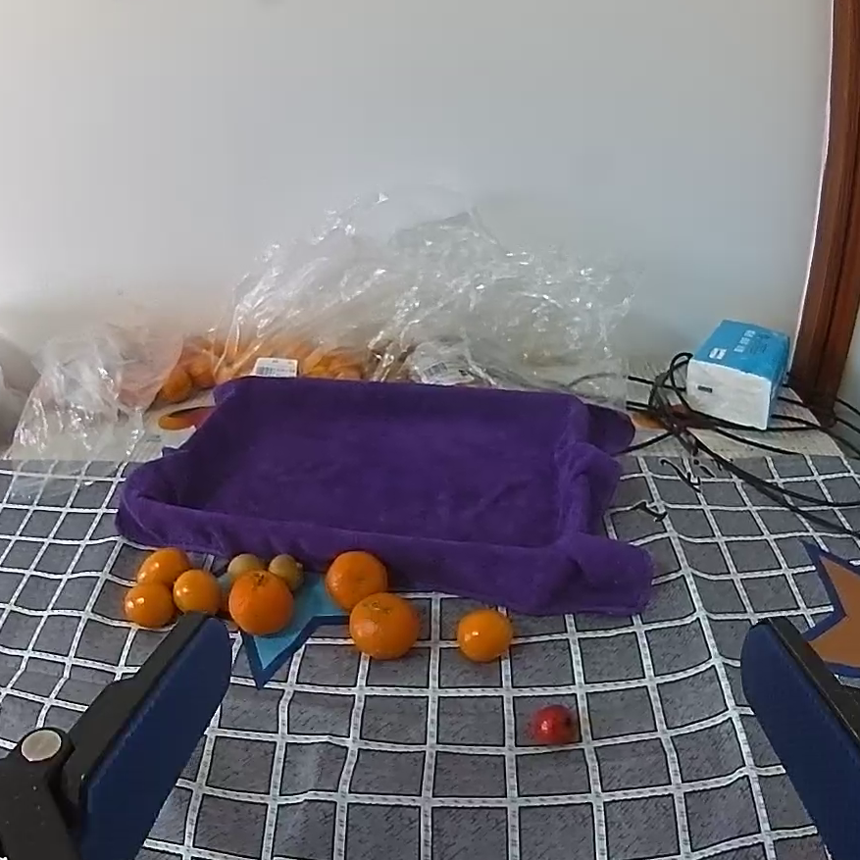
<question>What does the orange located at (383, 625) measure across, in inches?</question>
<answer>I'd put it at 1.6 inches.</answer>
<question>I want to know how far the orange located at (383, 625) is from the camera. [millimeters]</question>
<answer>I'd estimate 336 millimeters.</answer>
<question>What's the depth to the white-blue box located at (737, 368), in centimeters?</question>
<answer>Maybe 54.7 centimeters.</answer>
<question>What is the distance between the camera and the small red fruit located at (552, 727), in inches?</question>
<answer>Its depth is about 11.5 inches.</answer>
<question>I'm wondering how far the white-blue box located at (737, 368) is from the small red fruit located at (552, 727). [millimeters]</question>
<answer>~397 millimeters</answer>
